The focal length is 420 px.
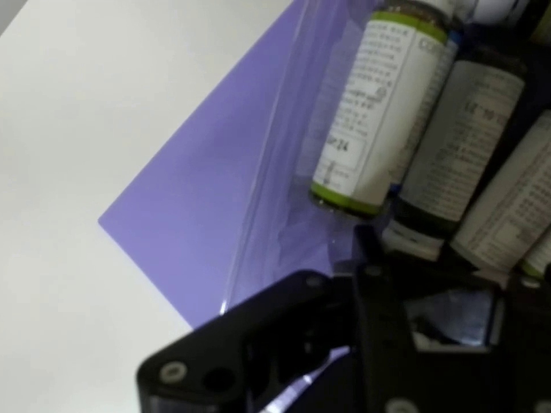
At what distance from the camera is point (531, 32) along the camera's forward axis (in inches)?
5.27

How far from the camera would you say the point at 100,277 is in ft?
0.709

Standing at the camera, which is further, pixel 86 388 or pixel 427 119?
pixel 86 388

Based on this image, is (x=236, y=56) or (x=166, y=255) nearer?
(x=236, y=56)

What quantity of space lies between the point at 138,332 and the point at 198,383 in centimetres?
14.5

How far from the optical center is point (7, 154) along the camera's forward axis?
0.218 meters

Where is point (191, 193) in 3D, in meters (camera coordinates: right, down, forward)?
(-0.038, -0.006, 0.195)

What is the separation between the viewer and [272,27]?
17.4 centimetres

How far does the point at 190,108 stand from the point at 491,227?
5.18 inches

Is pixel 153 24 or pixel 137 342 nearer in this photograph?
pixel 153 24

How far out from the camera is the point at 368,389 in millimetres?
72

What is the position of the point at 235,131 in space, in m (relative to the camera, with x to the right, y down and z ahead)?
(-0.017, -0.033, 0.185)

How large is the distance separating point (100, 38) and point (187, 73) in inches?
1.77

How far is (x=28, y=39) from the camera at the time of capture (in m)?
0.205

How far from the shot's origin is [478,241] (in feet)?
0.458

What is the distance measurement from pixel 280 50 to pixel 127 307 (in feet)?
0.472

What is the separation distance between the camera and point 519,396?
2.75 inches
